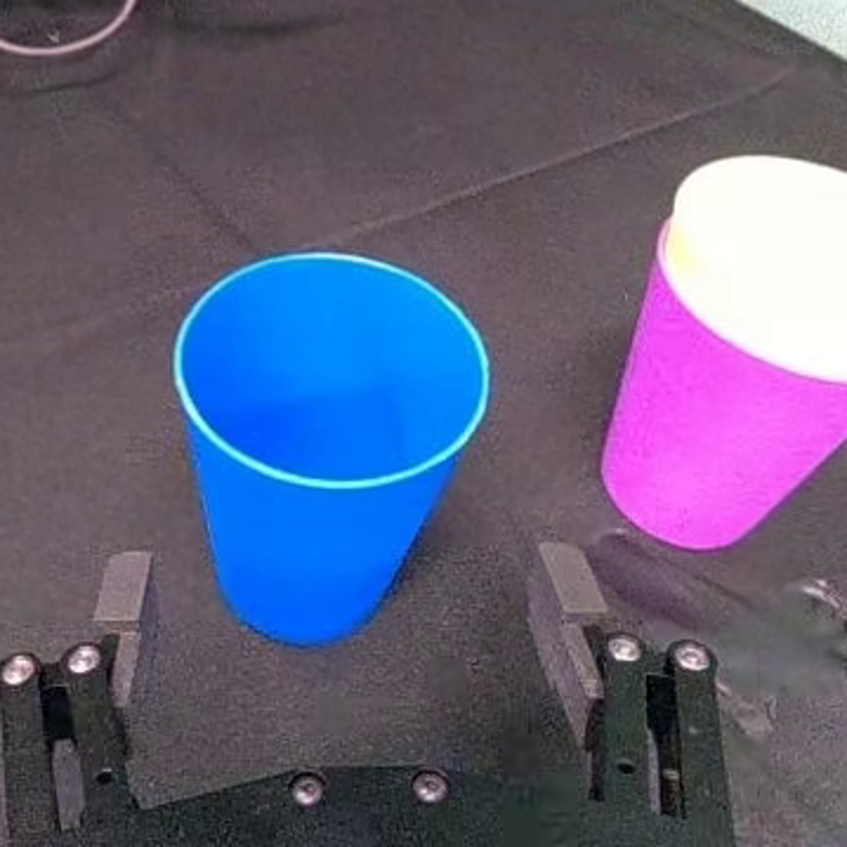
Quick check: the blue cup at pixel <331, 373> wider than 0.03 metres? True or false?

True.

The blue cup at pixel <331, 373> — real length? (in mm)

85 millimetres.

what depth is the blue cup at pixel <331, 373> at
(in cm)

23.1 centimetres.

